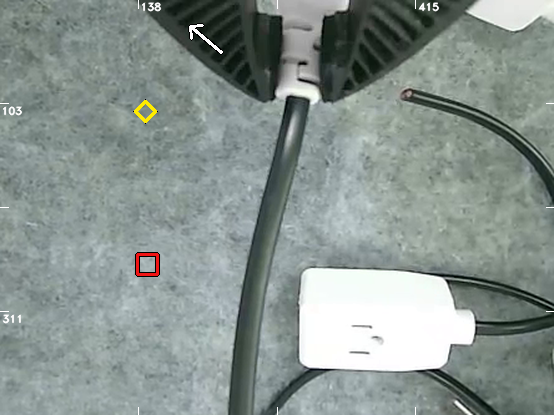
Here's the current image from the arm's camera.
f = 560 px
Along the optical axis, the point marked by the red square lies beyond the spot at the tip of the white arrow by 103mm.
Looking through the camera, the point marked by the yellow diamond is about 194mm away.
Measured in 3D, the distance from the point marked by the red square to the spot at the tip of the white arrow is 121mm.
